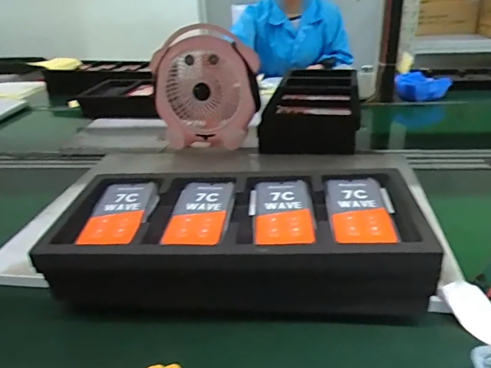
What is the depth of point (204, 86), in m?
0.97
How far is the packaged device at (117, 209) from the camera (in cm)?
61.0
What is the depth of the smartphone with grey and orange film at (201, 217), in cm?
60.3
